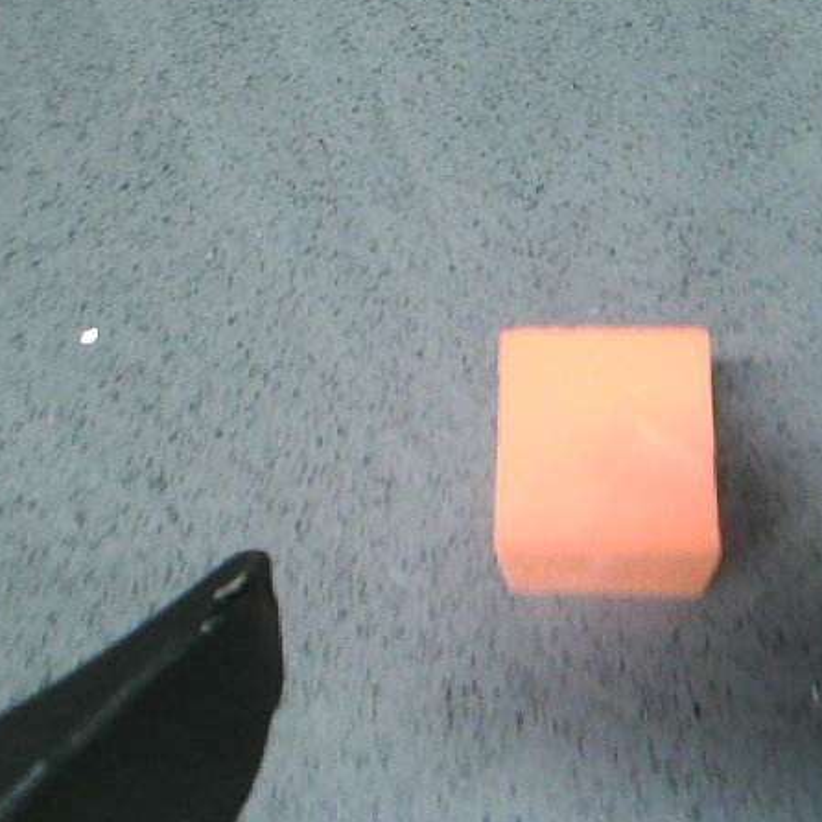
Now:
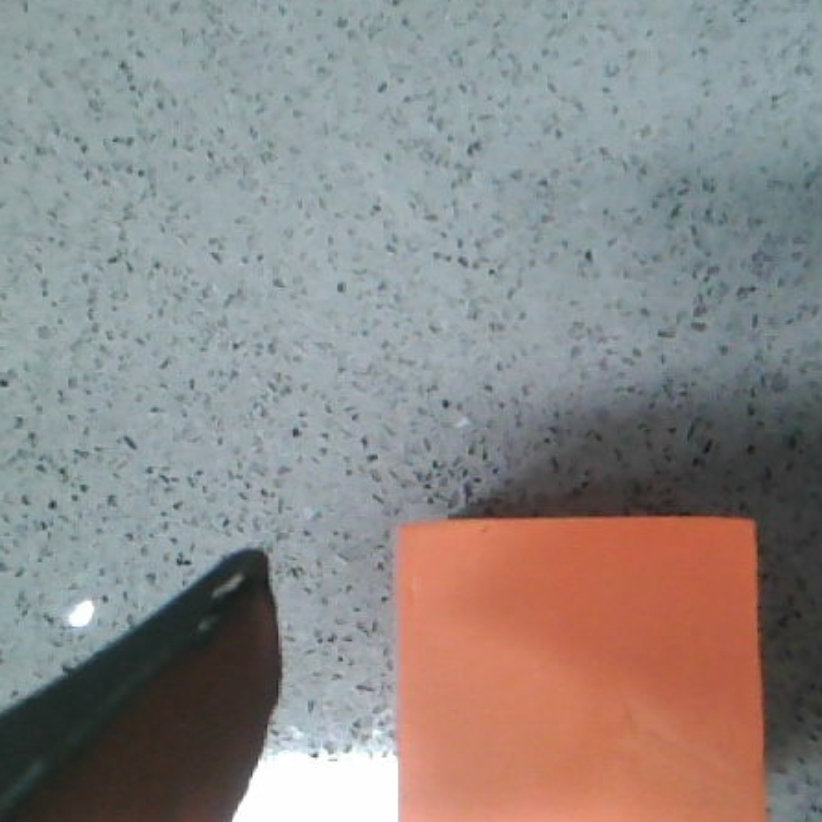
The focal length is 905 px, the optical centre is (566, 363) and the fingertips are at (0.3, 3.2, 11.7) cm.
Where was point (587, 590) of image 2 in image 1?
[608, 365]
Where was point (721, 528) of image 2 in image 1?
[688, 332]
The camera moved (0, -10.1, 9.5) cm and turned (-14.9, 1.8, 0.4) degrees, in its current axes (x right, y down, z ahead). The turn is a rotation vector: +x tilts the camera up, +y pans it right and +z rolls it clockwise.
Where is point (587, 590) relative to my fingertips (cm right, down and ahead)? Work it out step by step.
Same point in image 1: (608, 365)
Lens distortion: small
Corrected for the turn = (608, 365) rotated by (14.9, -1.8, -0.4) degrees = (579, 124)
Shift in y = 124 - 590 = -466 px
Pixels from centre = 124 - 363 = -239 px
Depth = (focal length * move down - pixels from centre * move ahead) / shift = (905 * (-10.1) - (-239) * 9.5) / (-466) = (-9140.5 - (-2270.5)) / (-466) = -6870 / (-466) = 14.7 cm
Right of the camera = (x - centre x) * depth / focal length = (587 - 566) * 14.7 / 905 = 0.3 cm
Down from the camera = (y - centre y) * depth / focal length = (590 - 363) * 14.7 / 905 = 3.7 cm
From the fingertips = (right, down, depth) - fingertips = (0.3, 3.7, 14.7) - (0.3, 3.2, 11.7) = (0.0, 0.5, 3.0) cm
Is that point where the fingertips would close? no
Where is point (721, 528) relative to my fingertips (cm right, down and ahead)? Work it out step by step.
Same point in image 1: (688, 332)
Lens distortion: small
Corrected for the turn = (688, 332) rotated by (14.9, -1.8, -0.4) degrees = (663, 88)
Shift in y = 88 - 528 = -440 px
Pixels from centre = 88 - 363 = -275 px
Depth = (focal length * move down - pixels from centre * move ahead) / shift = (905 * (-10.1) - (-275) * 9.5) / (-440) = (-9140.5 - (-2612.5)) / (-440) = -6528 / (-440) = 14.8 cm
Right of the camera = (x - centre x) * depth / focal length = (721 - 566) * 14.8 / 905 = 2.5 cm
Down from the camera = (y - centre y) * depth / focal length = (528 - 363) * 14.8 / 905 = 2.7 cm
From the fingertips = (right, down, depth) - fingertips = (2.5, 2.7, 14.8) - (0.3, 3.2, 11.7) = (2.2, -0.5, 3.1) cm
Is that point where the fingertips would close? no
